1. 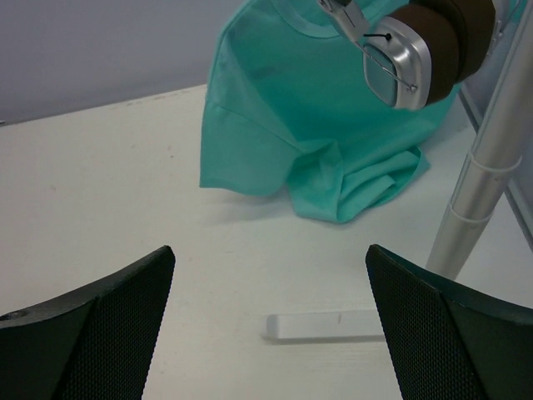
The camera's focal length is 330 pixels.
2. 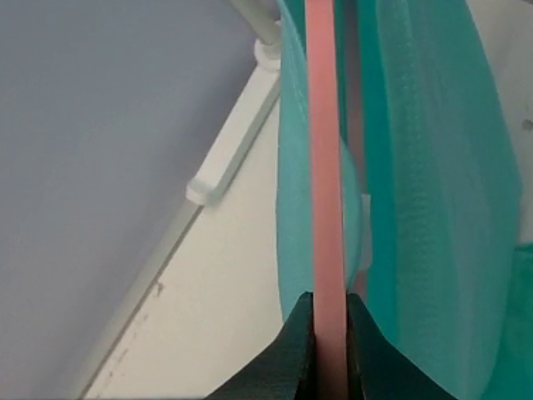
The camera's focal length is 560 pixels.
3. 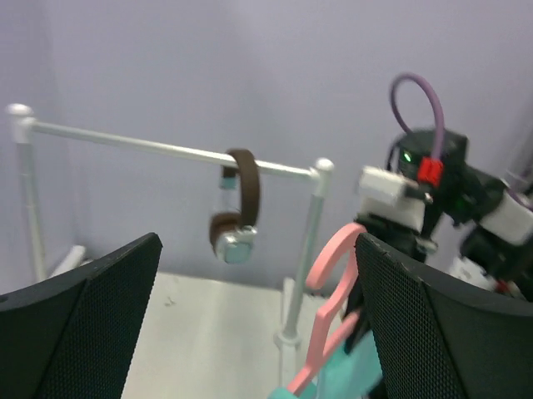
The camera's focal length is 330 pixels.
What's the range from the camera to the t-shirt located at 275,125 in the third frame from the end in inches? about 15.8 inches
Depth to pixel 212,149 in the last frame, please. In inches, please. about 30.1 inches
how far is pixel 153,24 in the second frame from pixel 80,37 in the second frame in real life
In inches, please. about 2.7 inches
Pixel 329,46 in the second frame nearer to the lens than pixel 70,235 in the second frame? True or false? true
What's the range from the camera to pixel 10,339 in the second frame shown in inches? about 22.9 inches
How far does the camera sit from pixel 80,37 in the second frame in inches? about 18.5 inches
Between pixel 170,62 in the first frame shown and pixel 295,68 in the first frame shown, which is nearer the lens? pixel 295,68 in the first frame shown
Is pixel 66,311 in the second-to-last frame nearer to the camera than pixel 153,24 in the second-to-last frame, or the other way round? pixel 153,24 in the second-to-last frame
